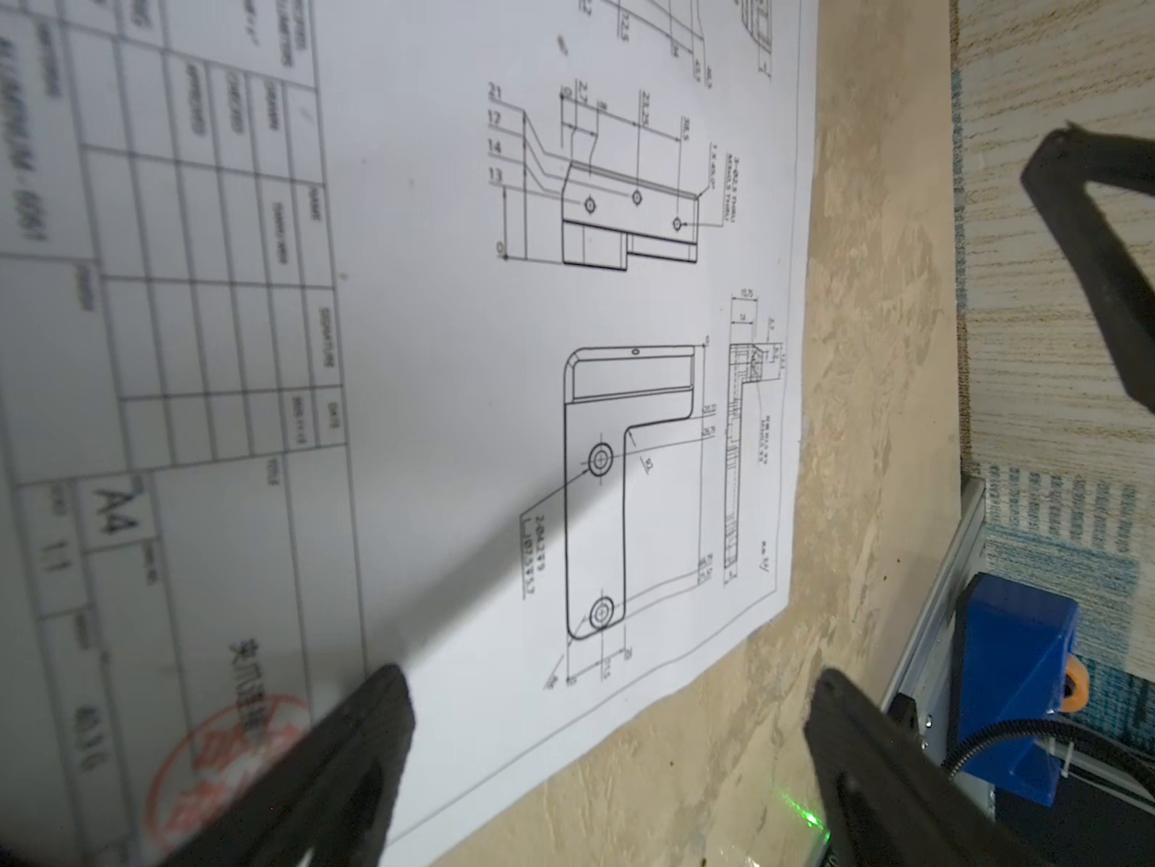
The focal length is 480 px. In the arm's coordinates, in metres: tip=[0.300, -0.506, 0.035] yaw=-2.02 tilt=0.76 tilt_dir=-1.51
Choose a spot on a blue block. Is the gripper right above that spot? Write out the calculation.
Blue block: pixel (1009, 677)
Going straight down, the gripper lands at: (537, 641)
Error right in the picture ≈ 0.409 m
Error up in the picture ≈ -0.171 m
Picture right, in the arm's axes = (cos(yaw), sin(yaw)) = (cos(-2.02), sin(-2.02)) = (-0.434, -0.901)
Picture up, in the arm's axes = (-sin(yaw), cos(yaw)) = (0.901, -0.434)
Move = error right * picture right + error up * picture up = 0.409 * (-0.434, -0.901) + (-0.171) * (0.901, -0.434) = (-0.332, -0.294) m
Goal = tip + move = (0.300, -0.506) + (-0.332, -0.294) = (-0.032, -0.800) m
Length of the move = sqrt((-0.332)^2 + (-0.294)^2) = 0.443 m
Lined up (within 0.02 m)? 0.443 >= 0.02, so no
